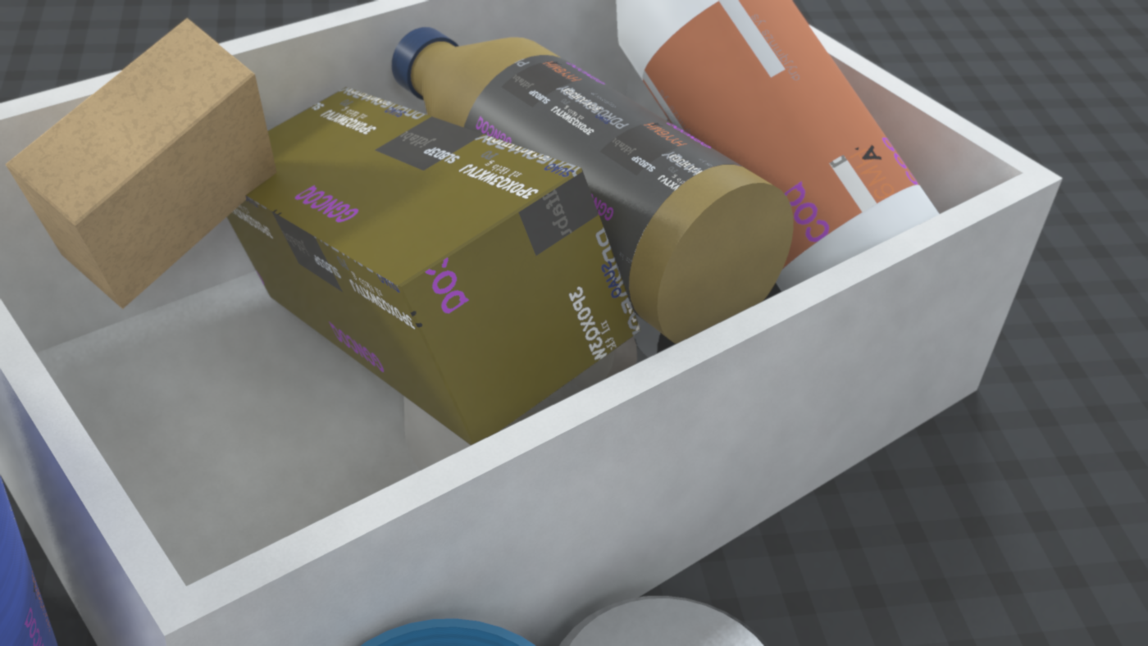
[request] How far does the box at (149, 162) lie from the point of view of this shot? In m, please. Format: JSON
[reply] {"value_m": 0.429}
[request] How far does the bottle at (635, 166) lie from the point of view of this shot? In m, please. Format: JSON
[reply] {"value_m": 0.447}
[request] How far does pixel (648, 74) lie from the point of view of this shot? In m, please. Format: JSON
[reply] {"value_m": 0.530}
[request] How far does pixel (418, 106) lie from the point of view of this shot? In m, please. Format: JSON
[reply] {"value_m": 0.614}
